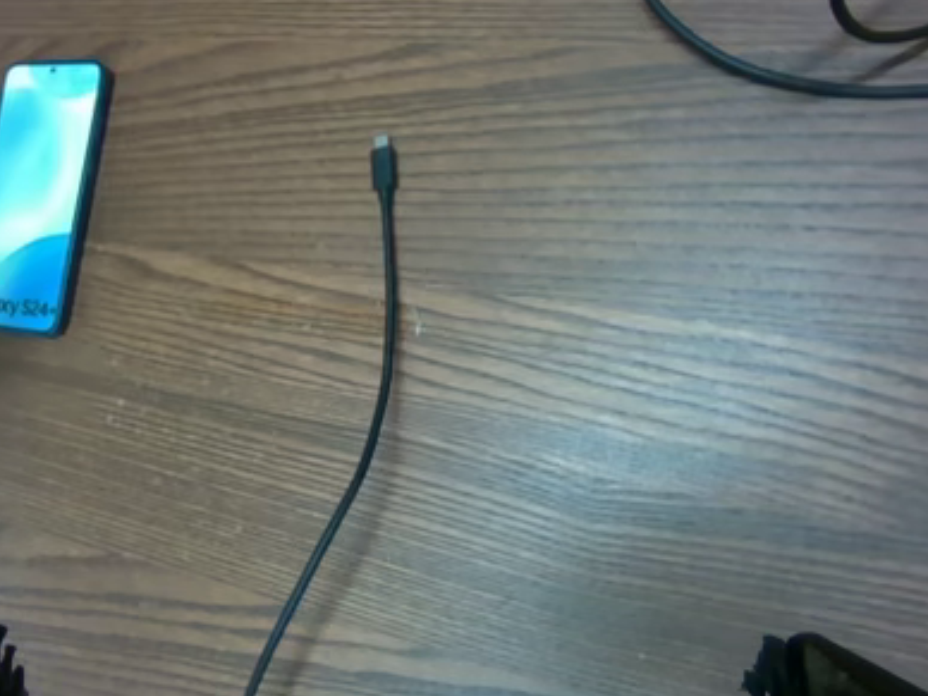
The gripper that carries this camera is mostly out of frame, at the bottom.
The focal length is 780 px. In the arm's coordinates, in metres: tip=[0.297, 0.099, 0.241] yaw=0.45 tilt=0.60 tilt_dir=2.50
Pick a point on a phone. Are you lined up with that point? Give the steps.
Phone: at (53, 106)
Going straight down, the gripper lands at: (580, 524)
Offset right in the picture ≈ -0.291 m
Offset up in the picture ≈ 0.228 m
Picture right, in the arm's axes = (cos(yaw), sin(yaw)) = (cos(0.45), sin(0.45)) = (0.900, 0.435)
Picture up, in the arm's axes = (-sin(yaw), cos(yaw)) = (-0.435, 0.900)
Move = offset right · picture right + offset up · picture up = -0.291 · (0.900, 0.435) + 0.228 · (-0.435, 0.900) = (-0.361, 0.079) m
Goal = tip + move = (0.297, 0.099) + (-0.361, 0.079) = (-0.064, 0.178) m
Length of the move = √((-0.361)² + 0.079²) = 0.370 m
Lined up (within 0.02 m)? 0.370 ≥ 0.02, so no
